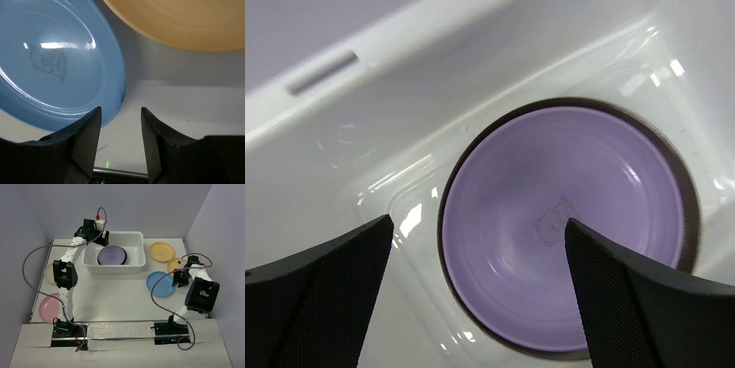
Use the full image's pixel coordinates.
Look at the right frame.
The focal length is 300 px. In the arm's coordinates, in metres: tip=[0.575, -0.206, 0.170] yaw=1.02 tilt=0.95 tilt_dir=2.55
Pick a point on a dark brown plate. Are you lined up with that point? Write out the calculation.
Dark brown plate: pixel (690, 231)
Where the gripper would land if lowered straight down: (476, 215)
Gap right in the picture ≈ 0.177 m
Gap up in the picture ≈ -0.011 m
Picture right, in the arm's axes = (cos(yaw), sin(yaw)) = (cos(1.02), sin(1.02)) = (0.523, 0.852)
Picture up, in the arm's axes = (-sin(yaw), cos(yaw)) = (-0.852, 0.523)
Move = gap right × picture right + gap up × picture up = 0.177 × (0.523, 0.852) + (-0.011) × (-0.852, 0.523) = (0.102, 0.145) m
Goal = tip + move = (0.575, -0.206) + (0.102, 0.145) = (0.677, -0.061) m
Length of the move = √(0.102² + 0.145²) = 0.177 m
Lined up (within 0.02 m)? 0.177 ≥ 0.02, so no
